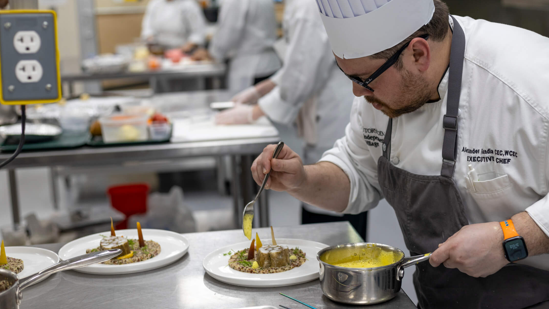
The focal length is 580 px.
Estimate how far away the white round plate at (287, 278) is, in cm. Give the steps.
Endpoints: (203, 267), (316, 259)
Actual size ≈ 24.7 cm
Size in pixels = √((316 − 203)² + (267 − 259)²) = 113 px
Depth = focal length × actual size ÷ size in pixels = 580 × 24.7 ÷ 113 = 126.8 cm
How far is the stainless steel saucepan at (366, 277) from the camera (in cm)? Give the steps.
Endpoints: (316, 254), (431, 254)
Actual size ≈ 22.0 cm
Size in pixels = 431 − 316 = 115 px
Depth = focal length × actual size ÷ size in pixels = 580 × 22.0 ÷ 115 = 111.0 cm
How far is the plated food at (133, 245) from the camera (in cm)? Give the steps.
Endpoints: (86, 250), (161, 250)
Actual size ≈ 18.1 cm
Size in pixels = 161 − 86 = 75 px
Depth = focal length × actual size ÷ size in pixels = 580 × 18.1 ÷ 75 = 140.0 cm
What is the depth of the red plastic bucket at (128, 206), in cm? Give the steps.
Endpoints: (126, 184), (126, 228)
Actual size ≈ 24.6 cm
Size in pixels = 228 − 184 = 44 px
Depth = focal length × actual size ÷ size in pixels = 580 × 24.6 ÷ 44 = 324.3 cm
